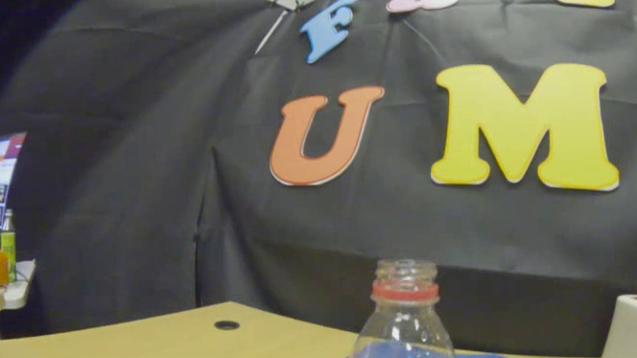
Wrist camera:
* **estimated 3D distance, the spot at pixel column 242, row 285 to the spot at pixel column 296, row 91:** 26.9in
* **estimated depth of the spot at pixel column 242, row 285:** 33.8in
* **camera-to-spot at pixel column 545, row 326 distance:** 14.4in
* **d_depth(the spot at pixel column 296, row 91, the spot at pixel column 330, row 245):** 11.7in
